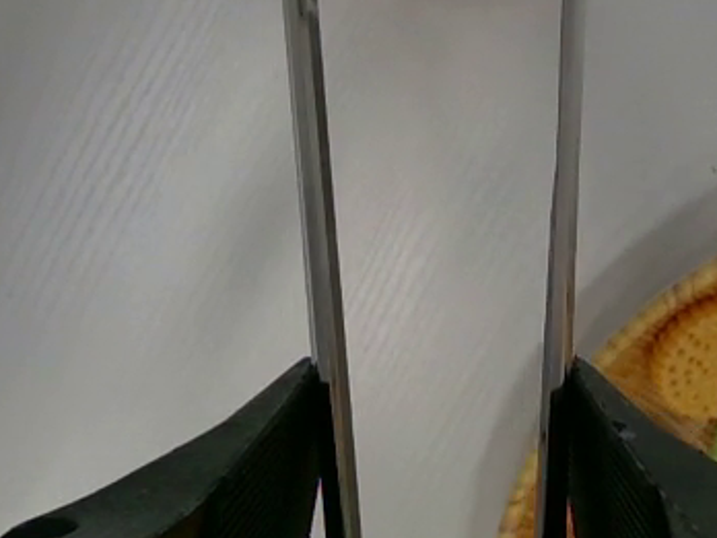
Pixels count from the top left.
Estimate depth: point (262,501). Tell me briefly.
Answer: The distance from the camera to point (262,501) is 3.9 in.
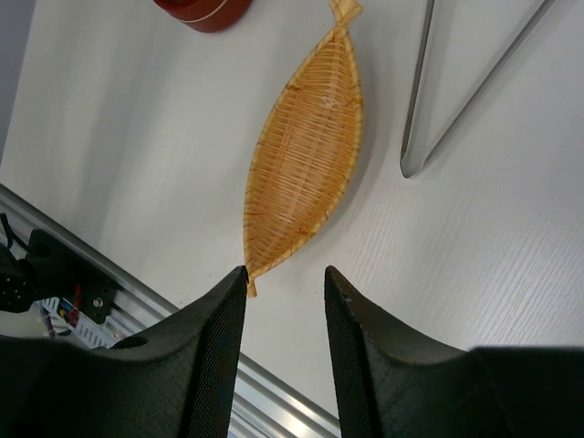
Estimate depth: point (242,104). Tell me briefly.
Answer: The distance from the camera to point (242,104) is 16.3 in.
